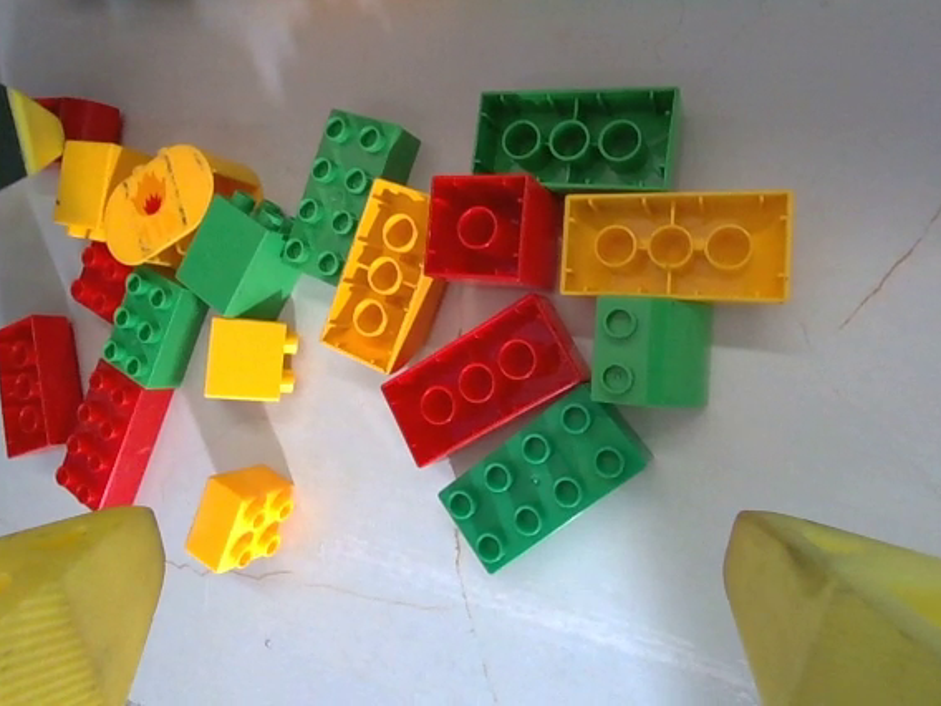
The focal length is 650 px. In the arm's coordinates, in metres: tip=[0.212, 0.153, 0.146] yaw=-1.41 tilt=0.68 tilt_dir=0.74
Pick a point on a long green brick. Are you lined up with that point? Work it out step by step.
Long green brick: at (577, 453)
Going straight down, the gripper lands at: (597, 450)
Gap right in the picture: about -0.006 m
Gap up in the picture: about -0.001 m
Picture right, in the arm's axes = (cos(yaw), sin(yaw)) = (cos(-1.41), sin(-1.41)) = (0.160, -0.987)
Picture up, in the arm's axes = (-sin(yaw), cos(yaw)) = (0.987, 0.160)
Move = gap right * picture right + gap up * picture up = -0.006 * (0.160, -0.987) + (-0.001) * (0.987, 0.160) = (-0.002, 0.006) m
Goal = tip + move = (0.212, 0.153) + (-0.002, 0.006) = (0.210, 0.159) m
Distance to move = sqrt((-0.002)^2 + 0.006^2) = 0.006 m
Lined up (within 0.02 m)? 0.006 < 0.02, so yes
